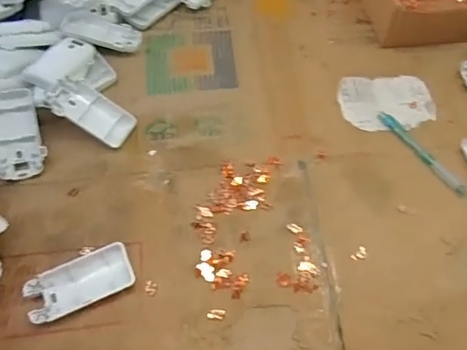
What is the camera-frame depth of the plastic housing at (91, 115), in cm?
53.6
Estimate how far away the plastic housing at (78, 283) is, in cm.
45.6
